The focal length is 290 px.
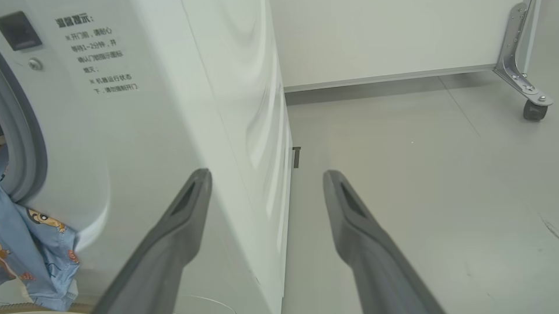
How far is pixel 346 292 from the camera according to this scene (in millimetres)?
466

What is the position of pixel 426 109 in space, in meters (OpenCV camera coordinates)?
(0.387, -0.128, 0.797)

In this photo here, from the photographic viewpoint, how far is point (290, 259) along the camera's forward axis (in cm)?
52.2

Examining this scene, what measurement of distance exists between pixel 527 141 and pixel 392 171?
30.1 cm

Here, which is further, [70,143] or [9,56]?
[70,143]

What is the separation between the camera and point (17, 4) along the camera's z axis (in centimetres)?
14.8

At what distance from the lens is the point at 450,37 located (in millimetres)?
730

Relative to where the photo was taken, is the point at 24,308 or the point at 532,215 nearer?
the point at 24,308

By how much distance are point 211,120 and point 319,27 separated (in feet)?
1.92

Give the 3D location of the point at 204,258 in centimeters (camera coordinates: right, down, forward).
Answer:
(-7.9, 10.5, 29.4)

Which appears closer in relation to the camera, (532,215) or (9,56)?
(9,56)

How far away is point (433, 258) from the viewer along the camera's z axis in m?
0.49

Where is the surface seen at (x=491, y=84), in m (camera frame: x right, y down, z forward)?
(0.590, -0.204, 0.840)

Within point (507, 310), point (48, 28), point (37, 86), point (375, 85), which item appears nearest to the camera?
point (48, 28)

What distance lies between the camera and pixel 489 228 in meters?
0.52

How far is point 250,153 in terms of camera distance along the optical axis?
1.052ft

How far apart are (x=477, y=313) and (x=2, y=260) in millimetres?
615

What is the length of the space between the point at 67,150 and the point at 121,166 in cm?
6.1

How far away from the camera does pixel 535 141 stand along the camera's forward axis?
2.137 ft

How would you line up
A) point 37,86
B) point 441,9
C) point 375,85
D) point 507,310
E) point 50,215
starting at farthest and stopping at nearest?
1. point 375,85
2. point 441,9
3. point 507,310
4. point 50,215
5. point 37,86

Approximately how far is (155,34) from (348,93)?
0.84 metres

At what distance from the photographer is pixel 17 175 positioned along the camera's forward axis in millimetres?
246

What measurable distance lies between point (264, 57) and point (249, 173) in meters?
0.20
